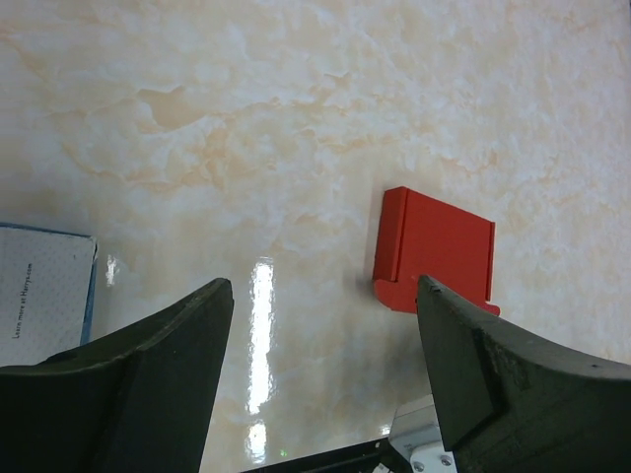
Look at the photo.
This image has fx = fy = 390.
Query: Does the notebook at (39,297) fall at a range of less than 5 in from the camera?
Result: no
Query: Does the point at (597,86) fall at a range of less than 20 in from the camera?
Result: no
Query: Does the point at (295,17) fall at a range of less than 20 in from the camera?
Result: yes
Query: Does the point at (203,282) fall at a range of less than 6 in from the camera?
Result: no
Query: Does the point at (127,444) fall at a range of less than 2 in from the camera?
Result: no
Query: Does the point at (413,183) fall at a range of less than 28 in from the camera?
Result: yes
